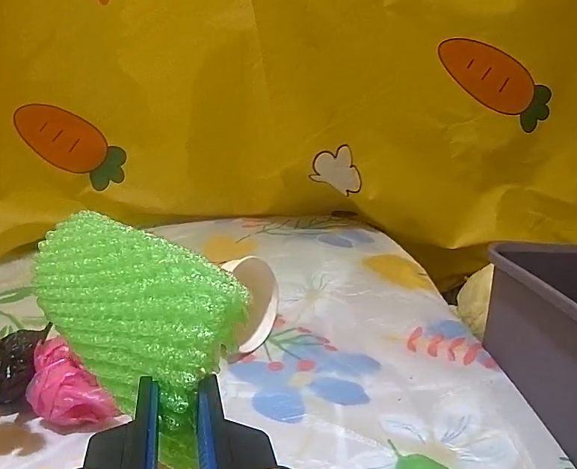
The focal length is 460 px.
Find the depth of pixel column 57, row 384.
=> 23.9 cm.
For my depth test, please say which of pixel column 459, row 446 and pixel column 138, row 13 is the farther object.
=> Pixel column 138, row 13.
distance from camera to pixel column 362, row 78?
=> 51.0 cm.
